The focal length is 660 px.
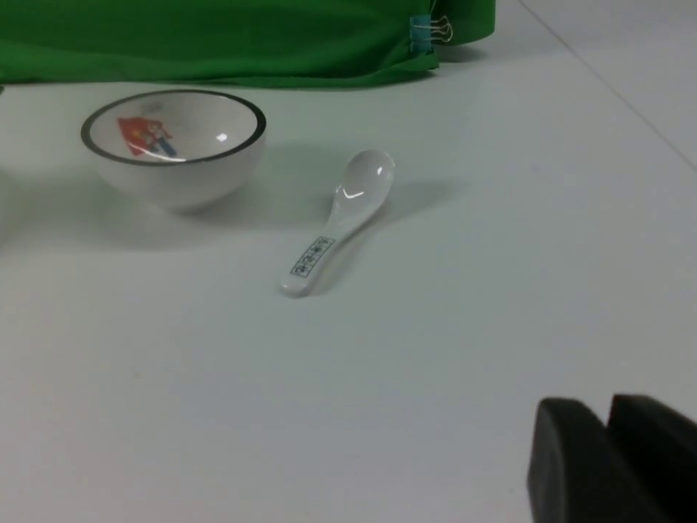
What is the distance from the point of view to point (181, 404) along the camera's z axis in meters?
0.303

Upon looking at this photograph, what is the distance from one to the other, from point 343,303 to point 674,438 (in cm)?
27.5

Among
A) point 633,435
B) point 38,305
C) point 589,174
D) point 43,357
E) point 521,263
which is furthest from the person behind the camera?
point 589,174

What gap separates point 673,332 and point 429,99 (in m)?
0.328

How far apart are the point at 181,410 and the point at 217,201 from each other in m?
0.184

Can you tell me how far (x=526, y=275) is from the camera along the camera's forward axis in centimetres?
38.4

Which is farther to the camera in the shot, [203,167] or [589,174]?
[589,174]

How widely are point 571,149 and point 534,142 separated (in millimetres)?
30

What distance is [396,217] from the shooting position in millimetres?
436

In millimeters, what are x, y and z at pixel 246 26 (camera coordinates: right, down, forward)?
(-92, -211, 599)

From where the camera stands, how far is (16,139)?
0.519m

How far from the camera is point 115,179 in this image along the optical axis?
1.280 feet

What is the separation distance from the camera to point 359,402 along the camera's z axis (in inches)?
11.99

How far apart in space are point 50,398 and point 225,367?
0.079 meters

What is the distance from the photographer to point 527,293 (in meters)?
0.371

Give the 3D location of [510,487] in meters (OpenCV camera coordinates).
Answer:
(0.066, 0.093, 0.269)

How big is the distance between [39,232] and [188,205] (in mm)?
94

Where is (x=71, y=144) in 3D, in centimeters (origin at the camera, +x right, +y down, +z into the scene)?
(-21.3, -9.0, 51.4)

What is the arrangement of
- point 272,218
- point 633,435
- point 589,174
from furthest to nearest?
point 589,174
point 272,218
point 633,435

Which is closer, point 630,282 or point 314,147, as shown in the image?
point 630,282

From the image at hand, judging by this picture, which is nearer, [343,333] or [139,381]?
[139,381]

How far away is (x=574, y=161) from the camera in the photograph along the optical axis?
50.1 cm

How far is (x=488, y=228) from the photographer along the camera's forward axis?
0.425 m
